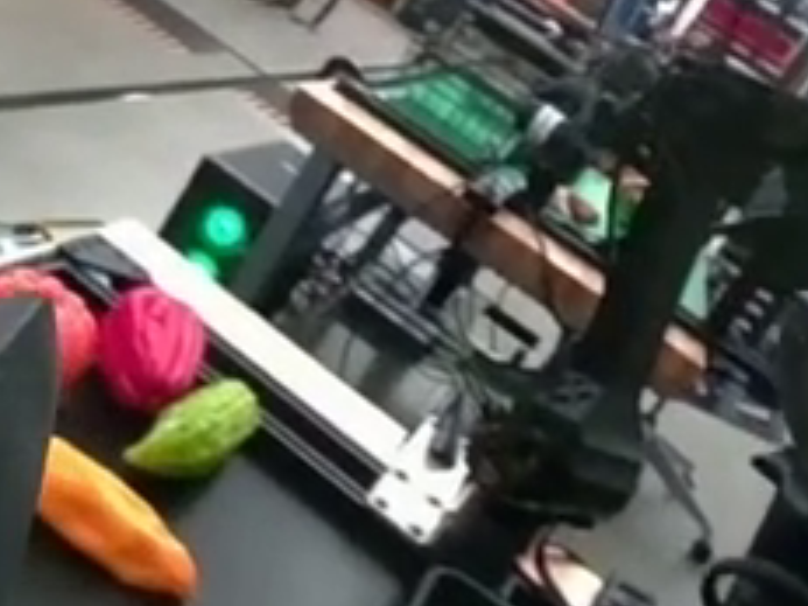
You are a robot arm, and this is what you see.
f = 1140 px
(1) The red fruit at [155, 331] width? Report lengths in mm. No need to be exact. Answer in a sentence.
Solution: It's about 74 mm across.
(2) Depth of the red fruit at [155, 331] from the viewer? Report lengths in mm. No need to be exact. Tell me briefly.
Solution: About 756 mm.
